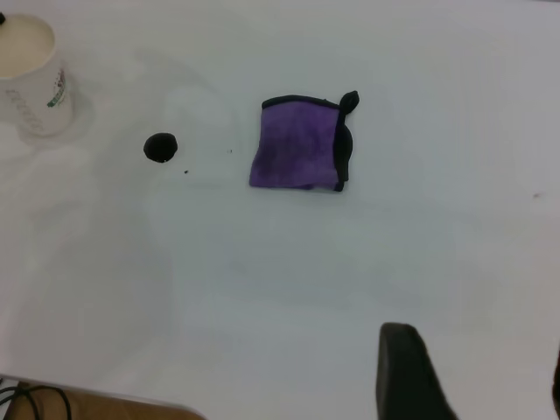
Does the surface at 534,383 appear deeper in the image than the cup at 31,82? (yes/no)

No

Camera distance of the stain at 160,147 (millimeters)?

Estimated at 610 millimeters.

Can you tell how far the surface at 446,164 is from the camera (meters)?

Roughly 0.578 meters.

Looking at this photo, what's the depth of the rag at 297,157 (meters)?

The rag at 297,157 sits about 0.578 meters away.

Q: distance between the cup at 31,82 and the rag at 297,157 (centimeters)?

approx 27.9 centimeters

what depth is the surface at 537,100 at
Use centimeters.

Maybe 61.8 centimeters.

